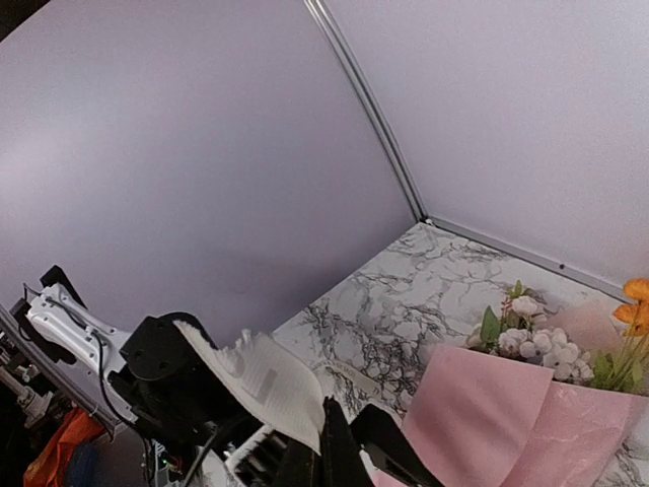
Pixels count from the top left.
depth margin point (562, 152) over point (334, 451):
336 millimetres.
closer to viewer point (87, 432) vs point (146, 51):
Point (146, 51).
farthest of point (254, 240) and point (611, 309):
Point (254, 240).
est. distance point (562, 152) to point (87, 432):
1205 millimetres.
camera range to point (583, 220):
425 millimetres.
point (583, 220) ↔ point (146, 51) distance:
865 millimetres.
